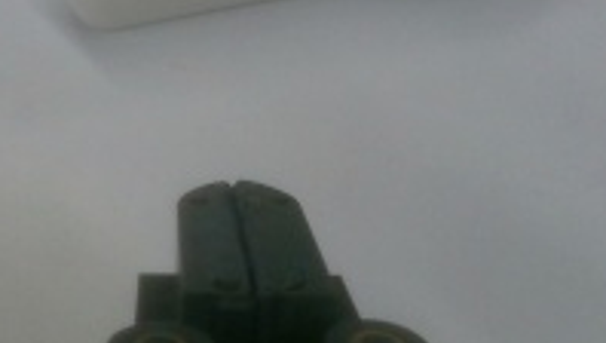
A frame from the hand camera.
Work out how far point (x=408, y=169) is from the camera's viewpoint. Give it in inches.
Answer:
Roughly 7.9in.
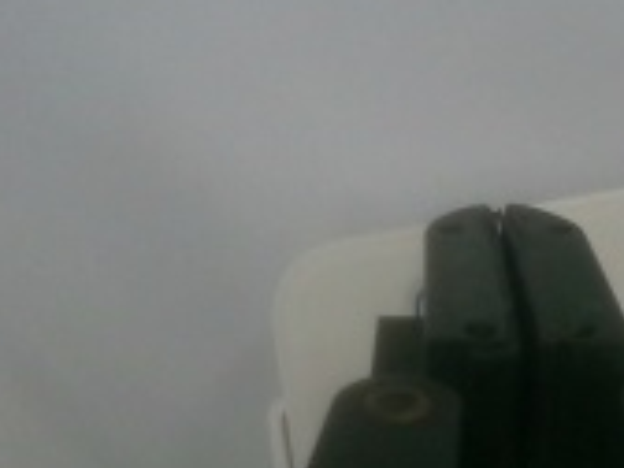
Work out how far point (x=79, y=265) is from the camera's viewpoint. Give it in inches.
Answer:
Roughly 6.7in.
